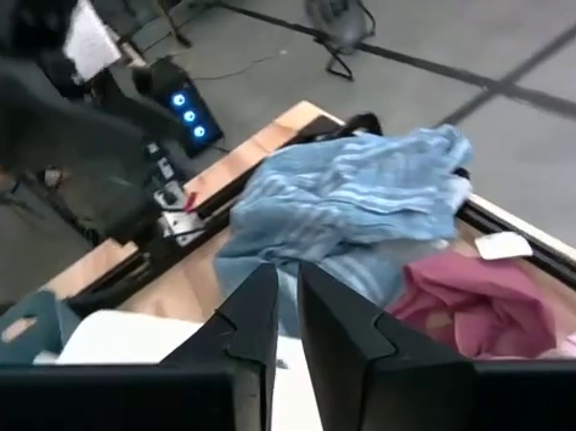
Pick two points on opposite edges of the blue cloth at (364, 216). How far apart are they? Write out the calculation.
Real size ~ 34.3 cm
Opposite edges: (215, 268), (467, 182)
Size in pixels = sqrt((467 - 215)**2 + (268 - 182)**2) = 266 px
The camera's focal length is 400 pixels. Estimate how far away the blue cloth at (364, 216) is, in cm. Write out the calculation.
Depth = focal length * real size / size in pixels = 400 * 34.3 / 266 = 51.6 cm
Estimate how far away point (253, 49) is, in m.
3.164
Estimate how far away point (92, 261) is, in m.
0.775
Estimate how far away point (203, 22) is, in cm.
421.1
